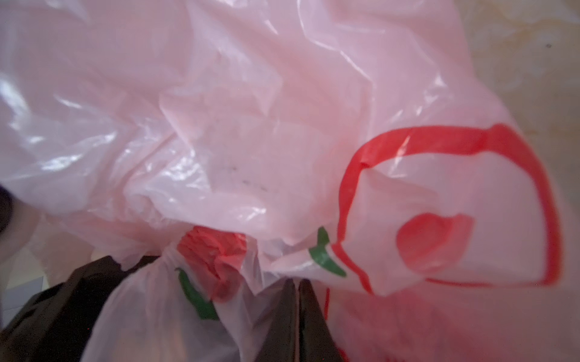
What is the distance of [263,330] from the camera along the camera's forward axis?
0.099 metres

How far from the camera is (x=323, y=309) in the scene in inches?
4.46

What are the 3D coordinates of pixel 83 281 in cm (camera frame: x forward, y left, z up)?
(10.9, 11.1, -5.1)

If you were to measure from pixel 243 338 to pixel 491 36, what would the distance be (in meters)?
0.197

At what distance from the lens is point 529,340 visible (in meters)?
0.094

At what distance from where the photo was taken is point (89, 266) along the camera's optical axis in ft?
0.349

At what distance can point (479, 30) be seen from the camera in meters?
0.113

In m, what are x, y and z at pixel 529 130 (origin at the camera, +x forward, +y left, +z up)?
(0.099, -0.118, 0.023)

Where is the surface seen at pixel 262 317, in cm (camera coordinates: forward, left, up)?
(10.1, 1.3, -6.4)

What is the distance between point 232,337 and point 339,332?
0.185 feet

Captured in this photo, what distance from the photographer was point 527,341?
94 millimetres

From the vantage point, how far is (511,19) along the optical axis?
0.361ft

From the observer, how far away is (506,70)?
0.107 meters

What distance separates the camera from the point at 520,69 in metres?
0.105
